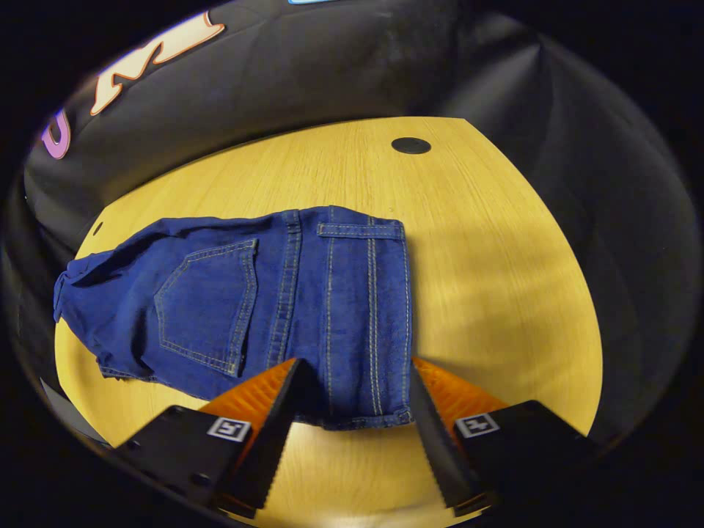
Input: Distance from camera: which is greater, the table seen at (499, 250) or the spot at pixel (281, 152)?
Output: spot at pixel (281, 152)
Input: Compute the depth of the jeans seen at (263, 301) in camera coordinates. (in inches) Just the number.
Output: 6.7
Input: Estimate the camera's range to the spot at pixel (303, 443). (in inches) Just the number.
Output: 4.9
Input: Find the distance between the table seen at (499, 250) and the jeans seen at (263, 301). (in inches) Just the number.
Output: 8.7
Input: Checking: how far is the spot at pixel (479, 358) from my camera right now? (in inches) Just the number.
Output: 5.8
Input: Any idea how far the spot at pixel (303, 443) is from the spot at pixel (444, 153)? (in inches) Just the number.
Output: 16.7
